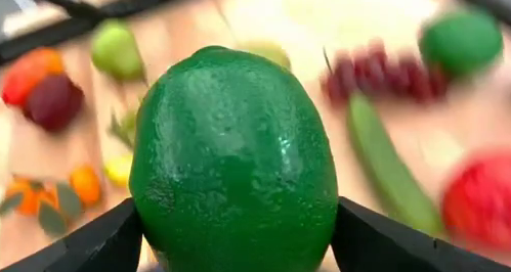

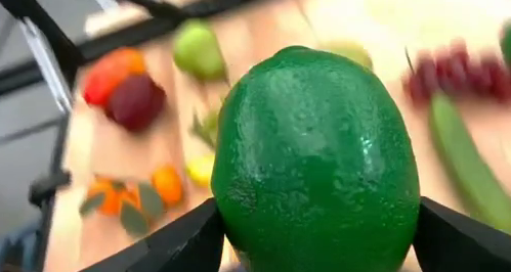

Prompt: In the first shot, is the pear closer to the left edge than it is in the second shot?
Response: yes

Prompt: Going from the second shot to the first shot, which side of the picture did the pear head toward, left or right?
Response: left

